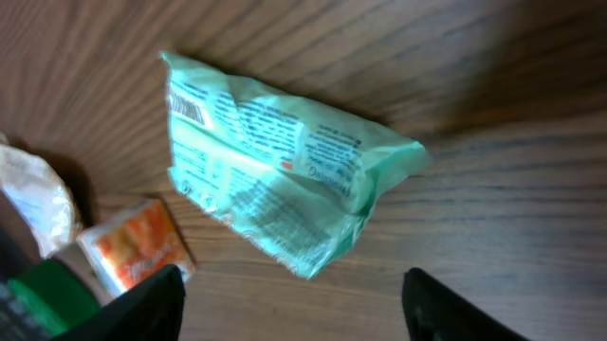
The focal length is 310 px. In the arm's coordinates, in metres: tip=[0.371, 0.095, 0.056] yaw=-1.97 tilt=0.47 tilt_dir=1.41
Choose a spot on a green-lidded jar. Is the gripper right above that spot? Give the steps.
Green-lidded jar: at (58, 298)
Spot straight below the gripper: (336, 222)
Error right in the image ≈ -0.175 m
Error up in the image ≈ -0.100 m
Image right, in the arm's axes = (cos(yaw), sin(yaw)) = (cos(-1.97), sin(-1.97)) = (-0.389, -0.921)
Image up, in the arm's axes = (-sin(yaw), cos(yaw)) = (0.921, -0.389)
Move = error right * image right + error up * image up = -0.175 * (-0.389, -0.921) + (-0.100) * (0.921, -0.389) = (-0.024, 0.200) m
New position = tip + move = (0.371, 0.095) + (-0.024, 0.200) = (0.347, 0.295) m
Distance to move = sqrt((-0.024)^2 + 0.200^2) = 0.201 m
Lined up (within 0.02 m)? 0.201 >= 0.02, so no
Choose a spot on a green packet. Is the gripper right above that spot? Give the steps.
Green packet: at (287, 165)
Spot straight below the gripper: (336, 222)
Error right in the image ≈ -0.025 m
Error up in the image ≈ 0.016 m
Image right, in the arm's axes = (cos(yaw), sin(yaw)) = (cos(-1.97), sin(-1.97)) = (-0.389, -0.921)
Image up, in the arm's axes = (-sin(yaw), cos(yaw)) = (0.921, -0.389)
Move = error right * image right + error up * image up = -0.025 * (-0.389, -0.921) + 0.016 * (0.921, -0.389) = (0.024, 0.017) m
New position = tip + move = (0.371, 0.095) + (0.024, 0.017) = (0.395, 0.112) m
Distance to move = sqrt(0.024^2 + 0.017^2) = 0.029 m
Lined up (within 0.02 m)? 0.029 >= 0.02, so no
